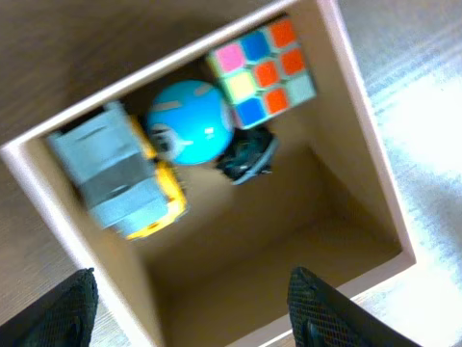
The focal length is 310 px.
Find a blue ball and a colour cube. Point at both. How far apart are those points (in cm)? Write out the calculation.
Blue ball: pixel (190, 128), depth ≈ 20.1 cm
Colour cube: pixel (258, 66), depth ≈ 20.5 cm
Offset in the image plane ≈ 6.1 cm
Depth offset = 20.5 − 20.1 = 0.4 cm
Total distance = √(offset in the image plane² + depth offset²) = √(6.1² + 0.4²) = 6.1 cm
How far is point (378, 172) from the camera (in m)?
0.190
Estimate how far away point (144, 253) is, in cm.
28.7
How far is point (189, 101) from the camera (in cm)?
20.0
